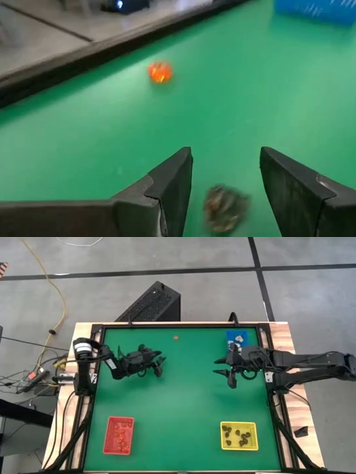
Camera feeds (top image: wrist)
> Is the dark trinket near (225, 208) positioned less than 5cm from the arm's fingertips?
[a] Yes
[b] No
[a] Yes
